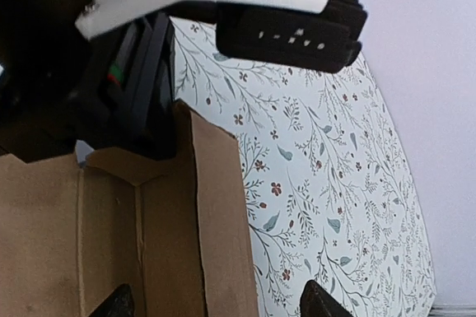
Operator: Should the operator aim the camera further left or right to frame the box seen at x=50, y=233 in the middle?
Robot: left
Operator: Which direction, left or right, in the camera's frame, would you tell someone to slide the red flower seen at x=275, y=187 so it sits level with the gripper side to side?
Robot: left
